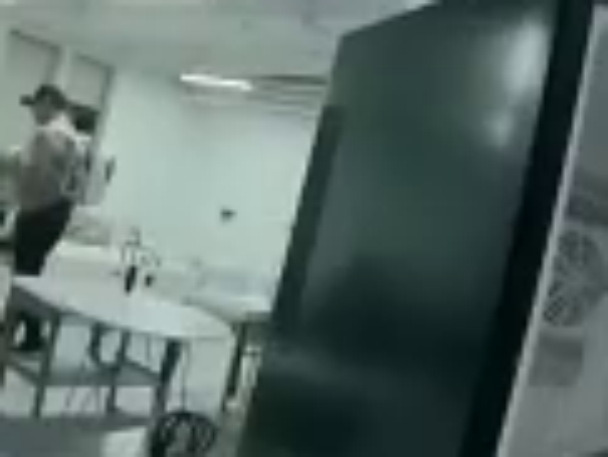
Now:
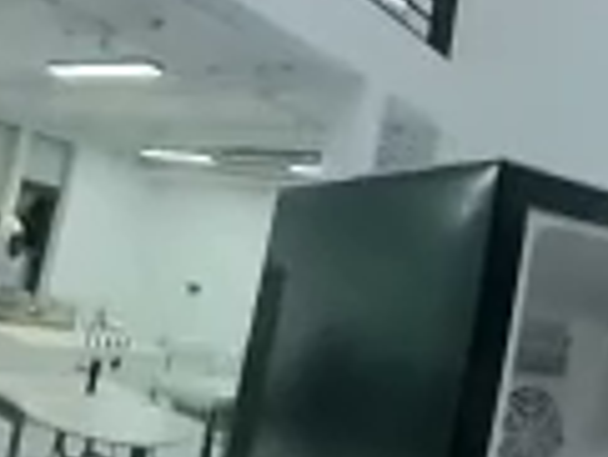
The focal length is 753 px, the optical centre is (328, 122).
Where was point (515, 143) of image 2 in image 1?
hidden
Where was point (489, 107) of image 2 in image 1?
hidden
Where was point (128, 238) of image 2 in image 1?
[165, 161]
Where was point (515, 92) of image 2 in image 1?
hidden
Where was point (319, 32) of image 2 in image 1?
out of view
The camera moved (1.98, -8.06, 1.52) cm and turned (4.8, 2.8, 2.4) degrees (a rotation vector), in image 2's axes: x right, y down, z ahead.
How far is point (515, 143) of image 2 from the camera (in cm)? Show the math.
Match in image 1: hidden, so can't triangulate
Depth ≈ 463.0 cm
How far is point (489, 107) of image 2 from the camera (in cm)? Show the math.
Match in image 1: hidden, so can't triangulate
Depth ≈ 484.3 cm
